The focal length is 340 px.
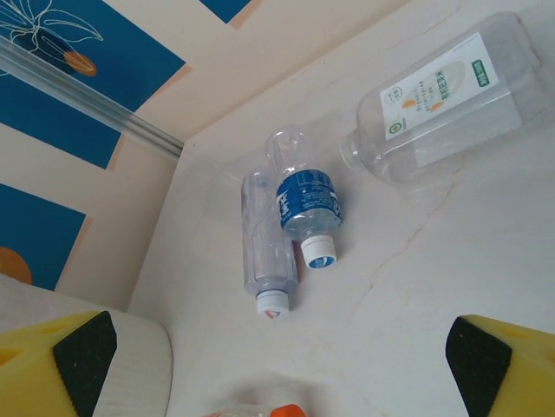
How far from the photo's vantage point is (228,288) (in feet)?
1.480

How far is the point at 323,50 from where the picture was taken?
0.512 metres

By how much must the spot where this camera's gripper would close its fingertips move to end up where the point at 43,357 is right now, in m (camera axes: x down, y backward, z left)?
(-0.004, 0.026, 0.048)

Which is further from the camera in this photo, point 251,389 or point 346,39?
point 346,39

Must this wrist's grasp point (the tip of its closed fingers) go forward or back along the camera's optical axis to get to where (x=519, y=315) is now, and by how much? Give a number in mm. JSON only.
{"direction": "forward", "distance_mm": 118}

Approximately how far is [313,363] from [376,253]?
116mm

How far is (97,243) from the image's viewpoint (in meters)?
0.708

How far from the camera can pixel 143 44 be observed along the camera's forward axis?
1.889 feet

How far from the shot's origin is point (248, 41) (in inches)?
20.70

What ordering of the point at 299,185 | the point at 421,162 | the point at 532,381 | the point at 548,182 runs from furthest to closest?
the point at 299,185 → the point at 421,162 → the point at 548,182 → the point at 532,381

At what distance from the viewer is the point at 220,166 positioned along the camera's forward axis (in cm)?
62.0

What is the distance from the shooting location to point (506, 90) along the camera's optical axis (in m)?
0.226

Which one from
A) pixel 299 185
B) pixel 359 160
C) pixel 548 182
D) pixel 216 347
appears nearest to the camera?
pixel 548 182

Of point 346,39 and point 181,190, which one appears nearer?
point 346,39

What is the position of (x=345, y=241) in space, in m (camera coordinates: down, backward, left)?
(0.033, -0.338, -0.069)

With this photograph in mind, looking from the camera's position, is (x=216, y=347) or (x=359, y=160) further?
(x=216, y=347)

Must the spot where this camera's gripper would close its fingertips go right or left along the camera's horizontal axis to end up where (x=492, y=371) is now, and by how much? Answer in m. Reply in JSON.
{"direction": "right", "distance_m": 0.047}

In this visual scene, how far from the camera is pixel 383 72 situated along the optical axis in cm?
39.8

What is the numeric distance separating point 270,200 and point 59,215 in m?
0.504

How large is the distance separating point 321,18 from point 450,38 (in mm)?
190

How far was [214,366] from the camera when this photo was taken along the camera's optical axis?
40.9cm

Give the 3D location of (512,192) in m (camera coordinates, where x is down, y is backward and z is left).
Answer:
(-0.012, -0.244, -0.171)

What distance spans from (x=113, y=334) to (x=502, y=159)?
0.283 m

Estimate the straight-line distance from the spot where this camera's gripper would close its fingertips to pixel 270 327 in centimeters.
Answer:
28.8

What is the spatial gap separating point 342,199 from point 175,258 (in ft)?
1.185

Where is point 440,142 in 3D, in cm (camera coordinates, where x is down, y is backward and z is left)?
(-5.2, -26.7, -12.9)

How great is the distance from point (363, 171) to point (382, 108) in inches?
2.96
